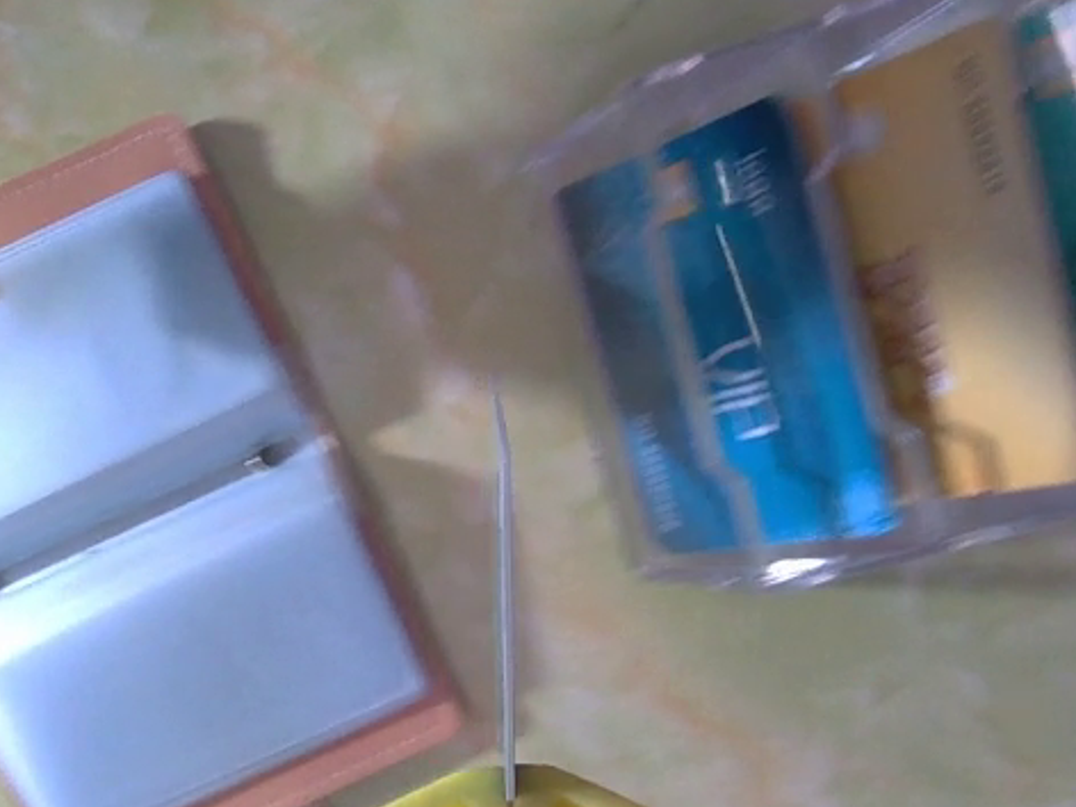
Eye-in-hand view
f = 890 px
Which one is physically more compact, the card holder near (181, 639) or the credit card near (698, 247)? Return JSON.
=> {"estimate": "credit card"}
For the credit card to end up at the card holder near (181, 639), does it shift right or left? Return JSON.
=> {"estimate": "left"}
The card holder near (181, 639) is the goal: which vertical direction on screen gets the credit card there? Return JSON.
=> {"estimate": "down"}
